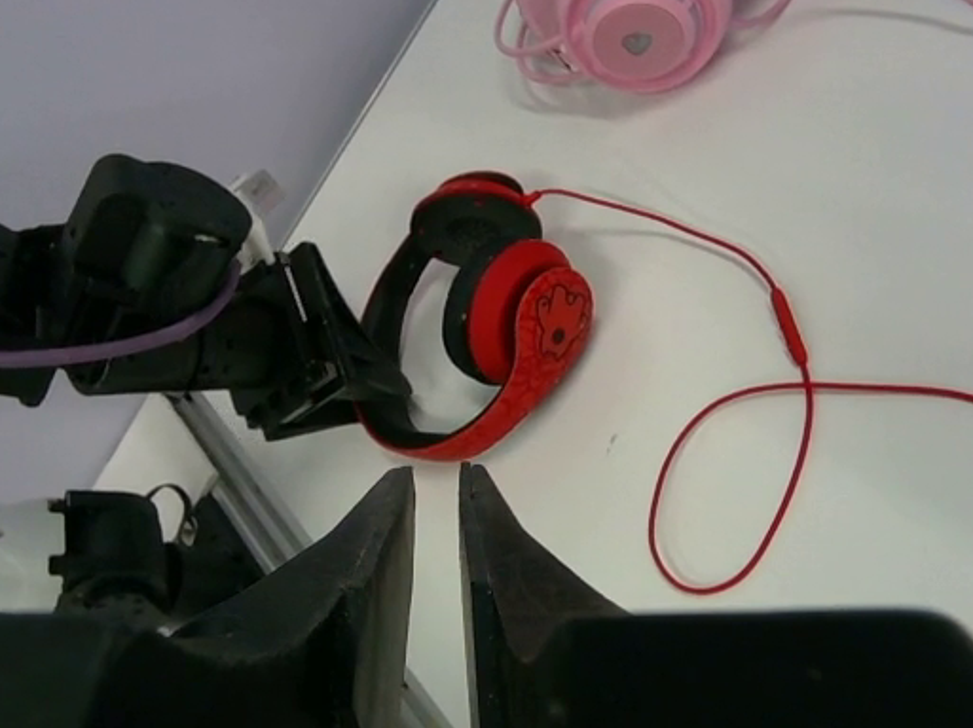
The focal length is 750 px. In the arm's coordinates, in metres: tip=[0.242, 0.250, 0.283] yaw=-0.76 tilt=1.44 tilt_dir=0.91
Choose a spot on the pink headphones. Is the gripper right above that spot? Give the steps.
Pink headphones: pixel (624, 4)
Going straight down, the gripper lands at: (813, 662)
Error right in the image ≈ 0.007 m (measured in the arm's xy plane; from this camera angle, the point appears left of the landing spot)
Error up in the image ≈ 0.341 m
Image right, in the arm's axes = (cos(yaw), sin(yaw)) = (cos(-0.76), sin(-0.76)) = (0.725, -0.689)
Image up, in the arm's axes = (-sin(yaw), cos(yaw)) = (0.689, 0.725)
Move = error right × image right + error up × image up = 0.007 × (0.725, -0.689) + 0.341 × (0.689, 0.725) = (0.240, 0.242) m
New position = tip + move = (0.242, 0.250) + (0.240, 0.242) = (0.482, 0.492) m
Distance to move = √(0.240² + 0.242²) = 0.341 m
Lined up (within 0.02 m)? 0.341 ≥ 0.02, so no
